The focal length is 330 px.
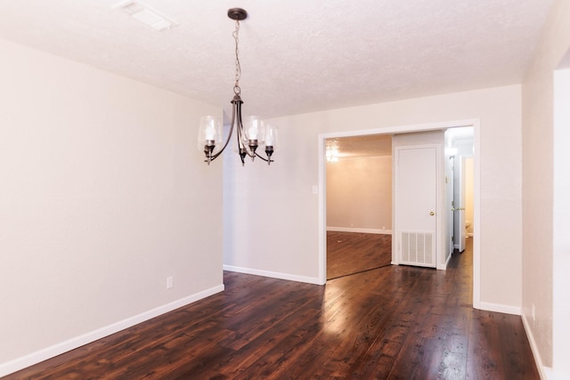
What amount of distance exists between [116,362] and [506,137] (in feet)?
13.6

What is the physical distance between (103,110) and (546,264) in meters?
3.69

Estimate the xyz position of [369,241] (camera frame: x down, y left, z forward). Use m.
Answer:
(1.28, -2.09, 8.17)

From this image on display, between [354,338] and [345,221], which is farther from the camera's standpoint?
[345,221]

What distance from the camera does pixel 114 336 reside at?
2.98m

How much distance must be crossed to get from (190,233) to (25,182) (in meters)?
1.73

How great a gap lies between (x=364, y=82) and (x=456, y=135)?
13.7 feet

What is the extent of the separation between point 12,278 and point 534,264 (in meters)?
3.98

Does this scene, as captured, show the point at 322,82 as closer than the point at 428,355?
No

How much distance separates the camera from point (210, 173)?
4.14m

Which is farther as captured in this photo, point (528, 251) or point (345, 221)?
point (345, 221)

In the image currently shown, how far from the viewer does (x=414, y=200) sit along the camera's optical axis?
18.3ft

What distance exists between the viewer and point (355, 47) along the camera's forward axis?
8.21 ft

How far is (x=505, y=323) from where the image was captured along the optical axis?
3.20 m

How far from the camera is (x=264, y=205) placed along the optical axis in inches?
199

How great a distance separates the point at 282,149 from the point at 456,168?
4180mm

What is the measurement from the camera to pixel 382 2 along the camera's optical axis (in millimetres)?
1892

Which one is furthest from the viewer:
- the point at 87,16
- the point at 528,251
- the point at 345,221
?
the point at 345,221

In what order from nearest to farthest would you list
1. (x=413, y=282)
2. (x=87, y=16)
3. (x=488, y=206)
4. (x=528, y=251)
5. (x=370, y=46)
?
(x=87, y=16)
(x=370, y=46)
(x=528, y=251)
(x=488, y=206)
(x=413, y=282)

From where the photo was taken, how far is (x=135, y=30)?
2234mm

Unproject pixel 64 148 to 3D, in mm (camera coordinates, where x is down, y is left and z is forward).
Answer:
(-346, 1820, 2717)

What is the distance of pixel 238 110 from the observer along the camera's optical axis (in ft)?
7.45

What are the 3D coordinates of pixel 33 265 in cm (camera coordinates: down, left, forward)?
(58, 192, 251)
